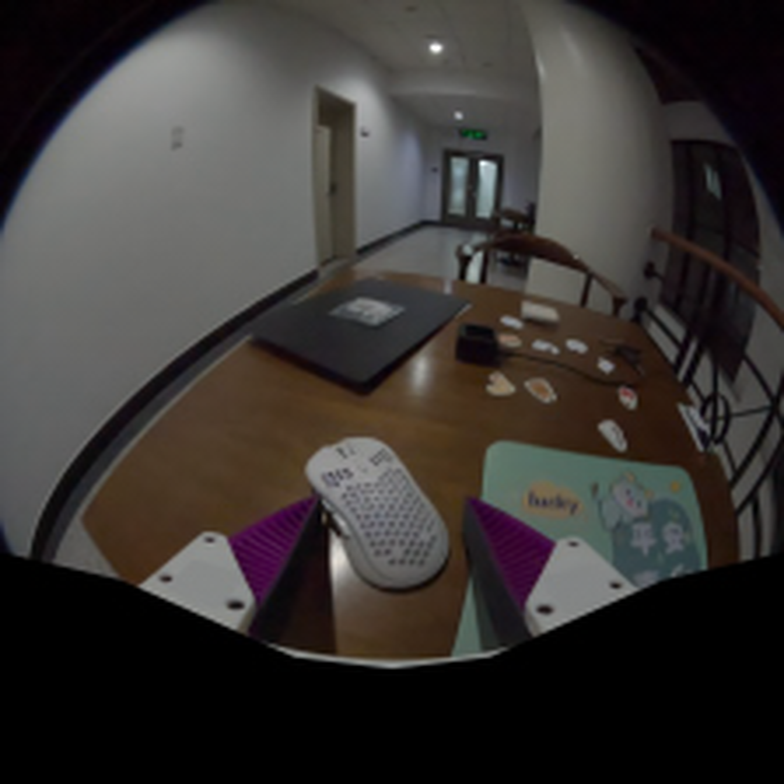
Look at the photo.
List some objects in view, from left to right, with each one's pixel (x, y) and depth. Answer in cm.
- white eraser: [204, 579], 6.9 cm
- black laptop: [358, 334], 40.1 cm
- black charger: [477, 344], 36.1 cm
- paper sticker: [498, 386], 33.4 cm
- white eraser: [530, 309], 49.0 cm
- paper sticker: [540, 386], 33.6 cm
- brown wooden chair: [551, 250], 106.1 cm
- white eraser: [575, 582], 6.9 cm
- paper sticker: [610, 432], 27.2 cm
- paper sticker: [628, 397], 32.2 cm

